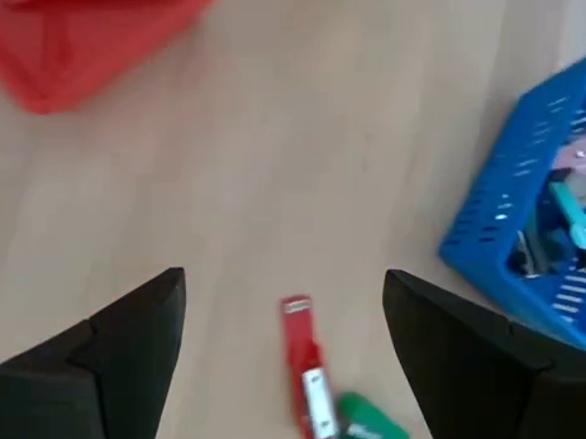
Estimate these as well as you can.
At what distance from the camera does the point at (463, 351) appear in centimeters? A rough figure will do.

Roughly 8 cm from the viewpoint.

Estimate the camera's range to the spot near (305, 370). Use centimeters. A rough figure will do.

Roughly 22 cm from the viewpoint.

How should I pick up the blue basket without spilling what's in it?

Keep it level

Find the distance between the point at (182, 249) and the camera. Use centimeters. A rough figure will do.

20 cm.

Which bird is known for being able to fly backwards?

The hummingbird is known for flying backwards.

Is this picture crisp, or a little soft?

Soft and somewhat blurry

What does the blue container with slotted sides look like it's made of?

Plastic

